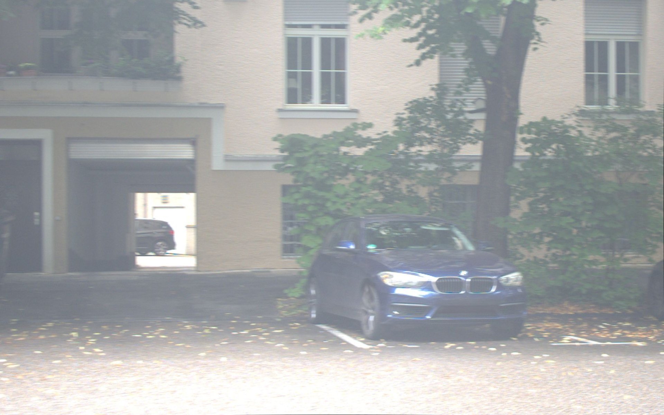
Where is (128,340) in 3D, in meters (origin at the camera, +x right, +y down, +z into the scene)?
(-2.18, 1.48, 12.86)

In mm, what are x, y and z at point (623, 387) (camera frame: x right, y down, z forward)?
(2300, 1428, 9268)

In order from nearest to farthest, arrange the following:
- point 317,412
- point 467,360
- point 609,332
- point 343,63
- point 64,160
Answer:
1. point 317,412
2. point 467,360
3. point 609,332
4. point 64,160
5. point 343,63

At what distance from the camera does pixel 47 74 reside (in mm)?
24801

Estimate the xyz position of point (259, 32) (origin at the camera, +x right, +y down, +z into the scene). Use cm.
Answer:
(-138, -334, 2327)

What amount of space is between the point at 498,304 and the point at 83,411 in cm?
546

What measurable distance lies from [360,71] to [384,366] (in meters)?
13.7

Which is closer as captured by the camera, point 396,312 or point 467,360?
point 467,360

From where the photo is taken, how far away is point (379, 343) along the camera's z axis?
12.8m

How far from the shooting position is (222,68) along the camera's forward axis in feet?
76.0

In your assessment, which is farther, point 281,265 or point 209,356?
point 281,265

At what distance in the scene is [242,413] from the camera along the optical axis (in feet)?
26.3

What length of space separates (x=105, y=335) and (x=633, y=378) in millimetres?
6473

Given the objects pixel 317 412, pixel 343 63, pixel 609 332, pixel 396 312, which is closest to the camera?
pixel 317 412

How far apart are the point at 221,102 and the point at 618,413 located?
1592 cm

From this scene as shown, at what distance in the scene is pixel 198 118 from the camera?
75.5 ft

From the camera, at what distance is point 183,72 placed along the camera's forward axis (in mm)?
23023

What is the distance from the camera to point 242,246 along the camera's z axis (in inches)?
910

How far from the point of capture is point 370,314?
13362 millimetres

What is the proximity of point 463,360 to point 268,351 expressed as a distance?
202 cm

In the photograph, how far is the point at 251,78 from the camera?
23233 mm

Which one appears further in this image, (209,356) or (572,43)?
(572,43)

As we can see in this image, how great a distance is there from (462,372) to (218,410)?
2.58m
